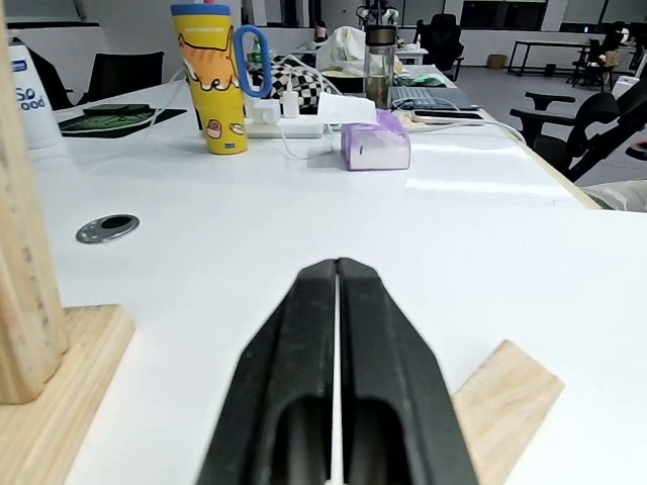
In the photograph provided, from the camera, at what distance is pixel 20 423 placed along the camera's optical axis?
139 millimetres

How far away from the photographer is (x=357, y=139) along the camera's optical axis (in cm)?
45.1

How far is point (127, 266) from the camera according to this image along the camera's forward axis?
274 mm

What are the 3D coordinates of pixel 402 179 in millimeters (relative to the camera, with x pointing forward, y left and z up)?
(447, -107, 113)

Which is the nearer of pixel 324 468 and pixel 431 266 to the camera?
pixel 324 468

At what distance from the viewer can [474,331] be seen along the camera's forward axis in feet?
0.70

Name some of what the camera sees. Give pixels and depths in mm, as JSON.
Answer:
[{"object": "leg", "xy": [503, 403], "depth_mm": 152}]

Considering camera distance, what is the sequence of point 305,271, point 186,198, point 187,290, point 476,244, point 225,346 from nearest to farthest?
point 305,271 → point 225,346 → point 187,290 → point 476,244 → point 186,198

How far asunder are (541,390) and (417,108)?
792 millimetres

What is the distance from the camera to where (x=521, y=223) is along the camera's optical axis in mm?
336

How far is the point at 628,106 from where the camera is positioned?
1180 millimetres

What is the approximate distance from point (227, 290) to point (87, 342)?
93 mm

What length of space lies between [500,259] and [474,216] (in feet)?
0.27

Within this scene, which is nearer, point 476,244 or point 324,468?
point 324,468

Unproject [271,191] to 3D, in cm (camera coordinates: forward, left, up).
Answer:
(40.8, 7.7, 8.7)

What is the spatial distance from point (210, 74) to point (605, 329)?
557 mm

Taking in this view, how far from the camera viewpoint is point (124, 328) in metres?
0.20

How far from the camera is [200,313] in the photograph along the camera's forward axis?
0.736 ft
